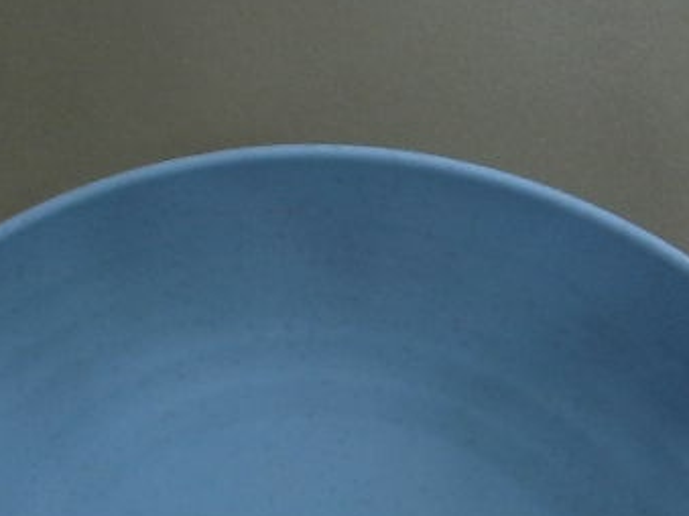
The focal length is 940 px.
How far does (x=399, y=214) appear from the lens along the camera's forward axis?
170 mm

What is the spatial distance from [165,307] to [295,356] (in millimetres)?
27

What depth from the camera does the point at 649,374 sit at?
0.556 feet

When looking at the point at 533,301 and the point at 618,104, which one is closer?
the point at 533,301

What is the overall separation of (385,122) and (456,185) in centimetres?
3.9

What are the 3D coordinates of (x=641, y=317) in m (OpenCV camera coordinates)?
(0.052, 0.011, 0.166)

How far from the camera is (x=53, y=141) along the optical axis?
201 mm

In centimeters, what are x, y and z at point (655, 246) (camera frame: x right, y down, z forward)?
(5.2, -0.2, 16.0)

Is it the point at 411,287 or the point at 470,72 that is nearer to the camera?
the point at 411,287

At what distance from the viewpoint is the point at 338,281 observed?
0.18 meters

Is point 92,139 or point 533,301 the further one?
point 92,139

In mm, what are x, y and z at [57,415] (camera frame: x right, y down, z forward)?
(-56, 31, 180)

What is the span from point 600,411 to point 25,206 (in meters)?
0.12

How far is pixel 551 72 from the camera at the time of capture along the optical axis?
0.654 ft

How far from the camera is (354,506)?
0.587ft

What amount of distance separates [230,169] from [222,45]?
4.9cm

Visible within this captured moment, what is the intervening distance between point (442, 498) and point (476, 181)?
61 millimetres

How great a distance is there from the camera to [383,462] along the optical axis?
0.18 meters

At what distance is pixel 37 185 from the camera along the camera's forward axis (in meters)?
0.20

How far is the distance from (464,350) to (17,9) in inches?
4.89

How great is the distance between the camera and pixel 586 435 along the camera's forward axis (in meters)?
0.18
